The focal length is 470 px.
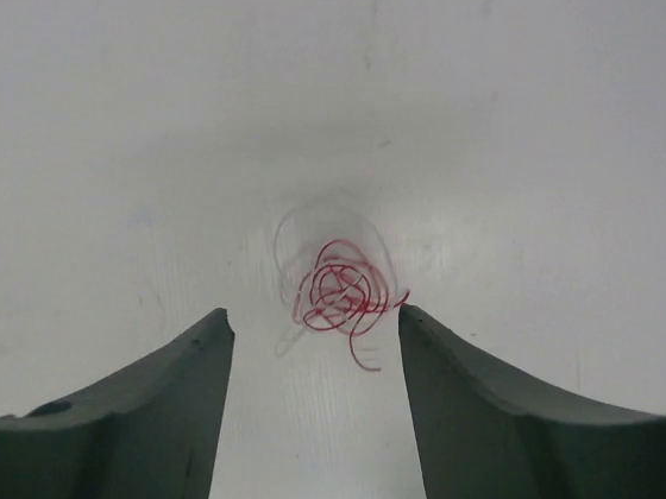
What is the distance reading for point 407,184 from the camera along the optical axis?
0.39m

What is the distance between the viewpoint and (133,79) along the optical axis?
0.39 metres

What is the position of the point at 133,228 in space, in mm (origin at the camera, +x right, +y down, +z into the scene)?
(-173, -18, 396)

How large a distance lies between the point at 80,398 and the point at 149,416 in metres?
0.01

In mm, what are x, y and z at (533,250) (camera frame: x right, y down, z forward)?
(166, 1, 389)

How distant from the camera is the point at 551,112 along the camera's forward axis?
0.38m

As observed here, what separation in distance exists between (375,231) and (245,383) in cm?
17.4

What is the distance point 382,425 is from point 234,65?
33.1 centimetres

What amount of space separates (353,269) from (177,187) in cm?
16.6

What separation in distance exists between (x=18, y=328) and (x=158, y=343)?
0.13 meters

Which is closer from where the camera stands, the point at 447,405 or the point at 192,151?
the point at 447,405

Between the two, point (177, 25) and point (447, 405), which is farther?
point (177, 25)

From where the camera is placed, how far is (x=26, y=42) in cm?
39.0

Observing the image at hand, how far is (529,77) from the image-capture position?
1.251 feet

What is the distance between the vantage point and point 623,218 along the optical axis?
38.6cm

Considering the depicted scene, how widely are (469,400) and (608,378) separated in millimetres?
384

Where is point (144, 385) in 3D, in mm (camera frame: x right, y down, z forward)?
(-35, 25, 83)

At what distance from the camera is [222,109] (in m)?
0.39

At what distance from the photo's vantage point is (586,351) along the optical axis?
0.39m

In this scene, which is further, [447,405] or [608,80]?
[608,80]

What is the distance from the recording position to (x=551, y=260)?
0.39m
